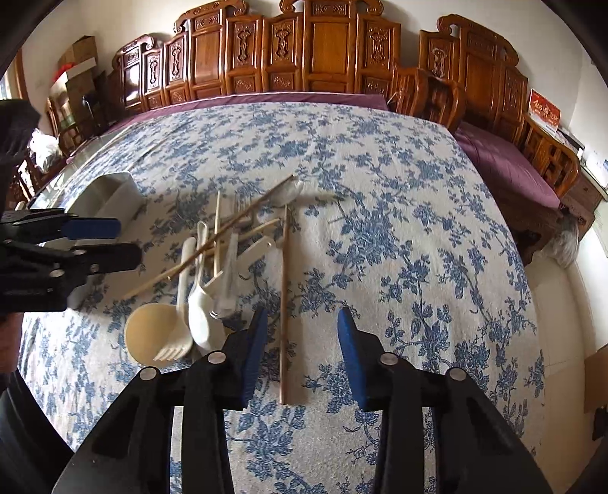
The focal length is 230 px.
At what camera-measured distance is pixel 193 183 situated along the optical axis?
313mm

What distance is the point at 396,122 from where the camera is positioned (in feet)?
1.482

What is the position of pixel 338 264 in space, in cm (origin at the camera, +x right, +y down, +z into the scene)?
(3.4, 0.8, 22.2)

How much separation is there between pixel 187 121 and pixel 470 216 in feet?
2.223

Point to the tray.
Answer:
(110, 198)

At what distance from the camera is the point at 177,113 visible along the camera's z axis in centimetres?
57.4

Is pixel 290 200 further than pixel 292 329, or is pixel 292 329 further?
pixel 290 200

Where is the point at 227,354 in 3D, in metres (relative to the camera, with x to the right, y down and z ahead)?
(-0.029, 0.037, 0.080)

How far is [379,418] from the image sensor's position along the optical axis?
138mm

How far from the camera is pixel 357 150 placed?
356 mm

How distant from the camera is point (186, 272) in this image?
20.3 cm

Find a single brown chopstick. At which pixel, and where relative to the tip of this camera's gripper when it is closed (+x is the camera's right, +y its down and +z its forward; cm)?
(284, 300), offset (-1.7, 0.1, 6.9)

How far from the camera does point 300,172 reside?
0.316 meters

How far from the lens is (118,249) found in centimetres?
11.5

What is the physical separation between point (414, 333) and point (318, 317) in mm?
85

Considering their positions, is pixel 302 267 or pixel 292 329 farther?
pixel 302 267

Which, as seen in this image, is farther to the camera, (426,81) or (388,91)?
(388,91)

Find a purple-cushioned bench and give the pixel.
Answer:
(505, 163)

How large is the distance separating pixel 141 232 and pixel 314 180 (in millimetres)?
245

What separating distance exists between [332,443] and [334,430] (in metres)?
0.011
